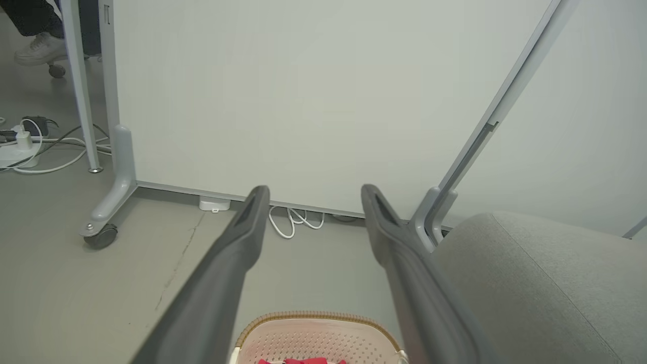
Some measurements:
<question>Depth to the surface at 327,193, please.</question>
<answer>Looks like 81.1 centimetres.</answer>
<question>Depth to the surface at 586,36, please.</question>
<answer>Looks like 61.4 centimetres.</answer>
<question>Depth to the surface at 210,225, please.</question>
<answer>Looks like 73.9 centimetres.</answer>
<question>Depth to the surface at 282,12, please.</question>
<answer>Looks like 52.7 centimetres.</answer>
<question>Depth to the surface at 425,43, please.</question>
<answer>Looks like 59.7 centimetres.</answer>
